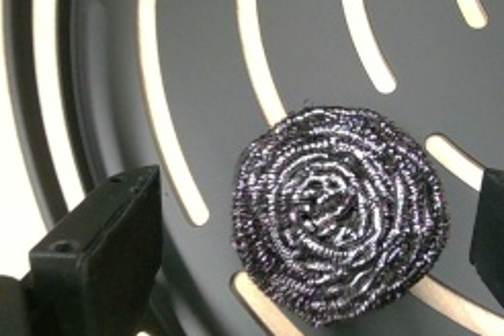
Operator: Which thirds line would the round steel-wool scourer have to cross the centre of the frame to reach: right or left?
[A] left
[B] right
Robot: A
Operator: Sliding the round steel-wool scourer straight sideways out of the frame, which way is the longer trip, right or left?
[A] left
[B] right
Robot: A
